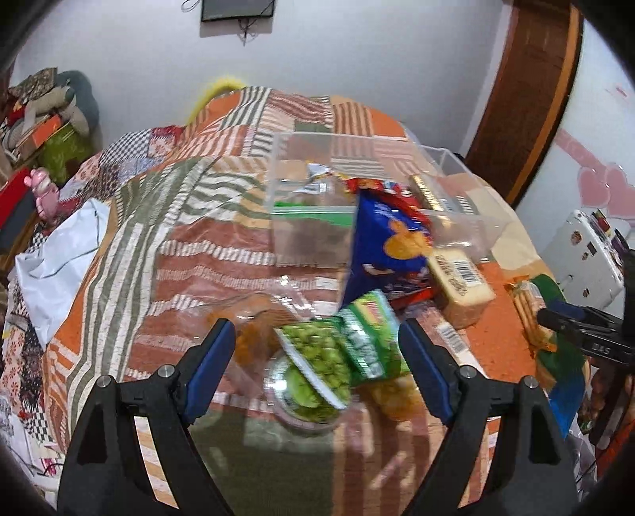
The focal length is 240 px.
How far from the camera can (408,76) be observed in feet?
4.311

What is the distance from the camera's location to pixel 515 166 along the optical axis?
1.392 metres

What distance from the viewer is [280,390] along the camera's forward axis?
124 millimetres

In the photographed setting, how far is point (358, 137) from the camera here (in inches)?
11.22

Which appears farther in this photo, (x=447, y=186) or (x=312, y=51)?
(x=312, y=51)

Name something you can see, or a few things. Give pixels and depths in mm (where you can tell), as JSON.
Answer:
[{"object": "clear box", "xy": [337, 190]}, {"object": "green snack packet", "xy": [337, 353], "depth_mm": 122}, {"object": "green snack bag", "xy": [318, 357], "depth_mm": 122}, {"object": "bed", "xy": [166, 238], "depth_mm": 233}]

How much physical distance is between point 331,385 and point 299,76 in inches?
62.97

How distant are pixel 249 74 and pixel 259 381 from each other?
1544 millimetres

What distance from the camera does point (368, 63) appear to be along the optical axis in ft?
3.944

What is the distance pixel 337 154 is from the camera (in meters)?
0.298

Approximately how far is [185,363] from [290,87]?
1604mm

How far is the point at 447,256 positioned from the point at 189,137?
0.730 m

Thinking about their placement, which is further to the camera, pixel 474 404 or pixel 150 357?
pixel 150 357

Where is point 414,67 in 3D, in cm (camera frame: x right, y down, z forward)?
(69.1, -135.5, 125.7)

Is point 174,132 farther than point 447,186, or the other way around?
point 174,132

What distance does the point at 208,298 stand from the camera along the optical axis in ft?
0.649

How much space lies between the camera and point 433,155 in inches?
12.08

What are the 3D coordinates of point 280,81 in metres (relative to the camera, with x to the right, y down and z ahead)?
(-0.228, -1.064, 1.195)
